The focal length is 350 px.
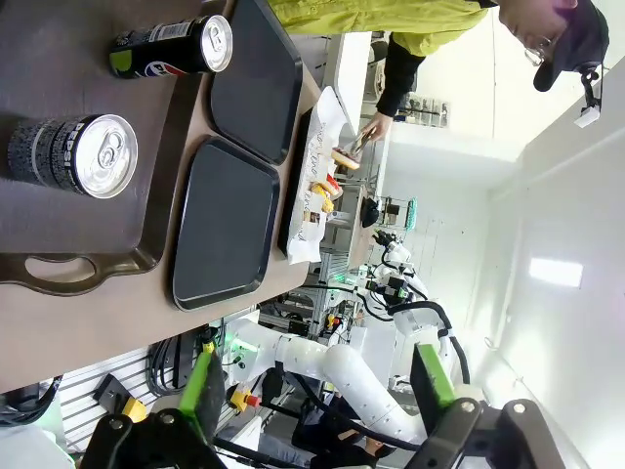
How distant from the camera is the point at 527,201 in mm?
3728

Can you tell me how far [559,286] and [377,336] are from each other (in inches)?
72.80

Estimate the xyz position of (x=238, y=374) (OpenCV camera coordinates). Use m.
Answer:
(-0.230, 0.424, 1.042)

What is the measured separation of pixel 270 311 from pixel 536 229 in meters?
3.016

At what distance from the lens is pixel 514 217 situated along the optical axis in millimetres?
4087

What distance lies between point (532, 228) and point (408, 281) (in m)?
3.327

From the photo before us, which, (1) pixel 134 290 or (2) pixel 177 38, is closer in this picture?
(2) pixel 177 38

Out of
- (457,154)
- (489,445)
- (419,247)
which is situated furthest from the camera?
(419,247)

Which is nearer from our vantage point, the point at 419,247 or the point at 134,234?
the point at 134,234

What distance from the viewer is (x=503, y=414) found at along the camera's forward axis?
0.081 metres

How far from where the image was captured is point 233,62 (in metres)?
0.504

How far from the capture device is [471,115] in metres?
4.231

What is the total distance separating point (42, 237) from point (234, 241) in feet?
1.286

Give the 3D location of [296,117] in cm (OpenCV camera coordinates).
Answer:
(-3.7, -28.8, 80.7)

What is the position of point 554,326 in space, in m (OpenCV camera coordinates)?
(2.306, 0.833, 2.754)

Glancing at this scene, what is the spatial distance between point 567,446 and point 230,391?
271.4cm

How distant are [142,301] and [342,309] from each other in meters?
2.810

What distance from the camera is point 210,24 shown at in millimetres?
247

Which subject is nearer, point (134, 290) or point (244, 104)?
point (134, 290)

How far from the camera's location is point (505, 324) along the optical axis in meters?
3.857

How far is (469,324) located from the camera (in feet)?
16.295

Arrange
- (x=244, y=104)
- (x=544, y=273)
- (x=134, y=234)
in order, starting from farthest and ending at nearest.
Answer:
(x=544, y=273) > (x=244, y=104) > (x=134, y=234)

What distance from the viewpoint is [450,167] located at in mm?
4664
